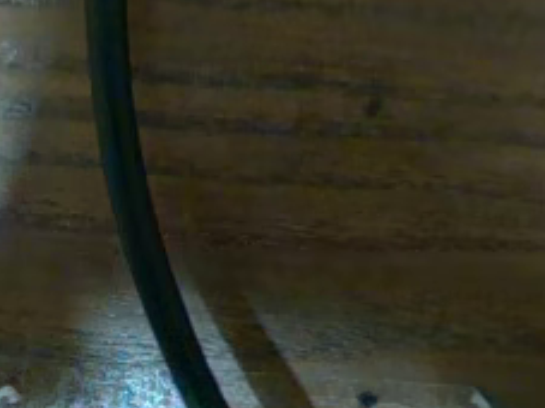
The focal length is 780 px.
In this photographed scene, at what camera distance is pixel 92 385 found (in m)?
0.104

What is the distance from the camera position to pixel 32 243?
99 mm

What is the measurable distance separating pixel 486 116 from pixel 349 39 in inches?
0.74

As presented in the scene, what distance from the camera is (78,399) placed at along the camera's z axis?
104 millimetres

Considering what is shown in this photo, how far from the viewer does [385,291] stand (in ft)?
0.328

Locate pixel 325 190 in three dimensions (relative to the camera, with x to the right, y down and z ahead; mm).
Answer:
(6, -2, 97)

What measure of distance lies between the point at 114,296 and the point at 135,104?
25mm

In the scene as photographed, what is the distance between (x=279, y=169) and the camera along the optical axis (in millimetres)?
96

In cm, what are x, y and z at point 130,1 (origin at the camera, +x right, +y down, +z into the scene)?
(-1.7, -2.4, 9.2)

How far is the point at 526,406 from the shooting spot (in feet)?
0.339

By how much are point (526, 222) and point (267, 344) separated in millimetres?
36

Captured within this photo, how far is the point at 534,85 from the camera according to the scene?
3.69 inches

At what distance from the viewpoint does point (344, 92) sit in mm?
94

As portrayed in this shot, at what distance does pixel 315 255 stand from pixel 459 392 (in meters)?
0.026

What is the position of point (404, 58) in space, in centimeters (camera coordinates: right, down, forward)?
(1.5, -1.7, 9.3)

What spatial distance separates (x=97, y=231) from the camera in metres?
0.098

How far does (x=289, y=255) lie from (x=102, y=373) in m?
0.030

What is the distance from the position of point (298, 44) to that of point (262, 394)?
46mm
